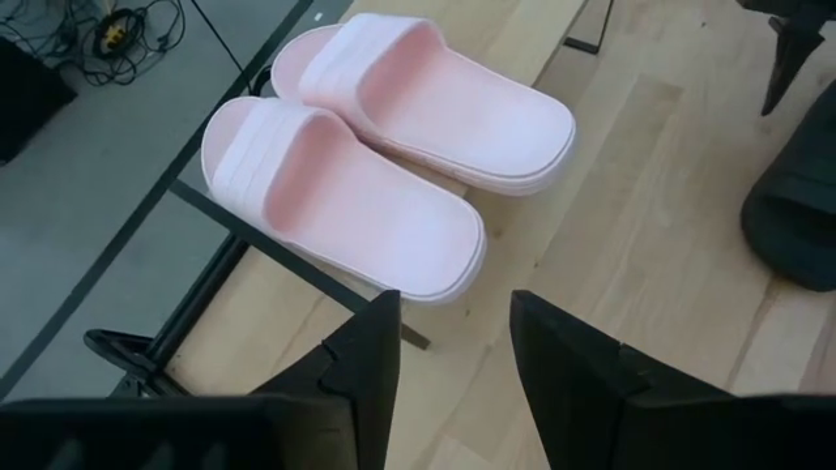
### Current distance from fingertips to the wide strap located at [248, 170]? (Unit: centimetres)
about 22.7 cm

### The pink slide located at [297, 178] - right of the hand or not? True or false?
false

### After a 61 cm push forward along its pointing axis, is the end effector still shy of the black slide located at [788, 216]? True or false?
false

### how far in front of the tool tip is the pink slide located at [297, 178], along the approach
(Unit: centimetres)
about 18.3 cm

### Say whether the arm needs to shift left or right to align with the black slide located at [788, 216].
right

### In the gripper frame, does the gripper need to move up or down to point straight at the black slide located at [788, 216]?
down

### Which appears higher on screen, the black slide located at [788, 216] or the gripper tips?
the black slide located at [788, 216]

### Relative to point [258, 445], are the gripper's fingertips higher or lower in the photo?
higher

